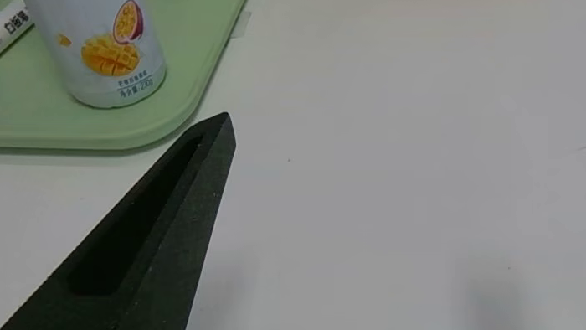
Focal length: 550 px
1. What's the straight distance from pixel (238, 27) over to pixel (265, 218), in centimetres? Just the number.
16.4
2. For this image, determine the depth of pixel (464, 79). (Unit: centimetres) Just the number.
29.3
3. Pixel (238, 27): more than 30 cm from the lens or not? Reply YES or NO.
YES
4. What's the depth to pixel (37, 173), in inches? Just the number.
10.7
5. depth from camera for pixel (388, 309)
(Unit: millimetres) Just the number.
196
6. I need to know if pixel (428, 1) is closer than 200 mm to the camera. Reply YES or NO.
NO
